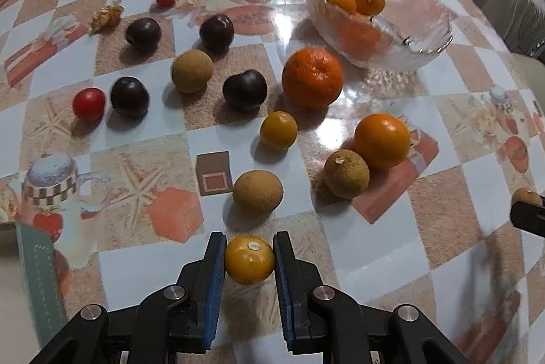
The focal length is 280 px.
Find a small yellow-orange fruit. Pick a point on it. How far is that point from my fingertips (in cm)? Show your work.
Where the fingertips would meet: pixel (249, 240), depth ≈ 13.1 cm
Small yellow-orange fruit: pixel (249, 260), depth ≈ 10.6 cm
Forward = object depth - fingertip depth = 10.6 - 13.1 = -2.5 cm
Right of the fingertips ≈ 0.0 cm
Down from the fingertips ≈ 0.2 cm
Distance = √(forward² + right² + down²) = √((-2.5)² + 0.0² + 0.2²) = 2.5 cm
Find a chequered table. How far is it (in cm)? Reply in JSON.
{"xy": [140, 177], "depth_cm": 15.6}
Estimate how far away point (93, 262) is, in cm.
13.7
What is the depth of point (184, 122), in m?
0.170
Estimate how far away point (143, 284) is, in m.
0.136
